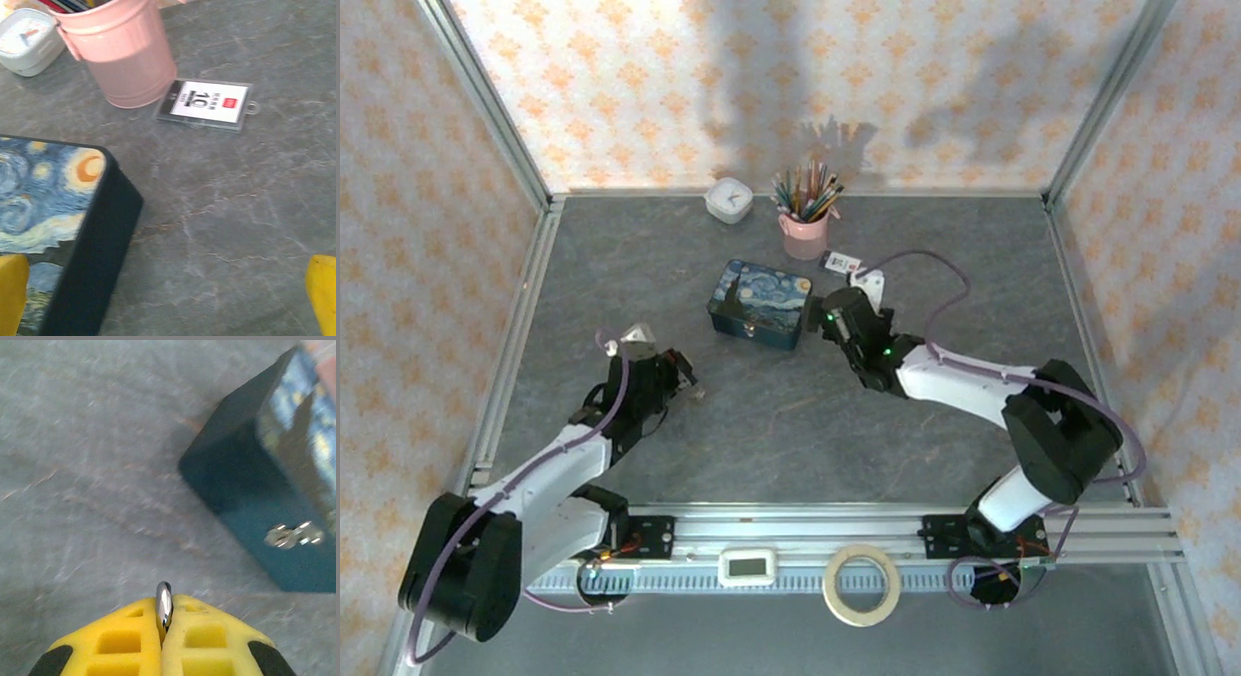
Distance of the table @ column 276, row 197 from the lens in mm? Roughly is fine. 217 millimetres.
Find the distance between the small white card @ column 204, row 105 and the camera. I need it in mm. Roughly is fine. Close to 269 millimetres.
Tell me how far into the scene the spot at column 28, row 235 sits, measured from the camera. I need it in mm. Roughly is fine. 168 millimetres from the camera.
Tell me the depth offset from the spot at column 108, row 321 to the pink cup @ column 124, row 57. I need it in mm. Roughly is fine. It's 45 millimetres farther away.
